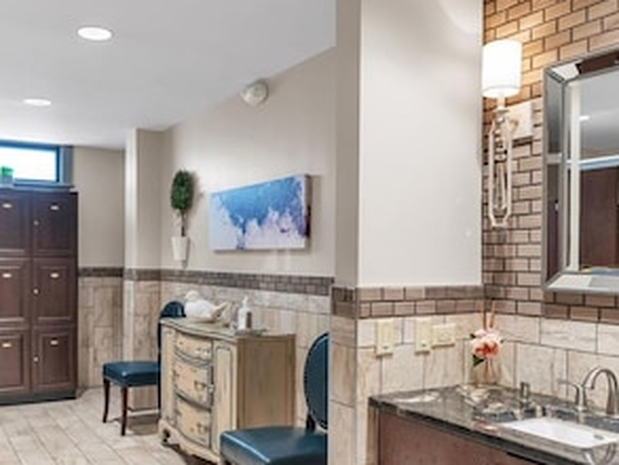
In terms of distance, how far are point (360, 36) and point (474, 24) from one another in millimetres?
591

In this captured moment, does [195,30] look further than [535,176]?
Yes

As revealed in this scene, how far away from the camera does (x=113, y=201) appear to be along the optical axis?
6.75 metres

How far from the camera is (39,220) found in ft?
19.4

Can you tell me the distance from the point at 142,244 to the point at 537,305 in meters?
4.08

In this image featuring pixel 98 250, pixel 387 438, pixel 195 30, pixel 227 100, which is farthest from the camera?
pixel 98 250

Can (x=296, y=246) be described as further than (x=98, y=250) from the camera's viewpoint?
No

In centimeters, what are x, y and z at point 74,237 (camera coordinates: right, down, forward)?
(-224, 5, 608)

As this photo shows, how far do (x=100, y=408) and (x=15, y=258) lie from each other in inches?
62.0

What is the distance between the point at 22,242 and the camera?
583cm

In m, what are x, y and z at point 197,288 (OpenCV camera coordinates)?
(-0.91, 0.45, 5.21)

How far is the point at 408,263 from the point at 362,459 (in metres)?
0.73

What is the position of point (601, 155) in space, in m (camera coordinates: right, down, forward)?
(0.97, -0.25, 2.34)

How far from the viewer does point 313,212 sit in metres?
3.84

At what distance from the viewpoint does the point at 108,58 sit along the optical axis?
152 inches

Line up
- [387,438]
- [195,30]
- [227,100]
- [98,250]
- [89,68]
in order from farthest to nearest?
[98,250], [227,100], [89,68], [195,30], [387,438]

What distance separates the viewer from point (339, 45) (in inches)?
98.7

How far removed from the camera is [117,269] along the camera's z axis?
6.71 meters

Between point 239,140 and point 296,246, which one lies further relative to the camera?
point 239,140

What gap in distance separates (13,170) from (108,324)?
1792 mm

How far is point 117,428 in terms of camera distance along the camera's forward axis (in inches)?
197

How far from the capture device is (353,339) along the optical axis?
2.31 meters

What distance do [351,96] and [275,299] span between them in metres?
2.01
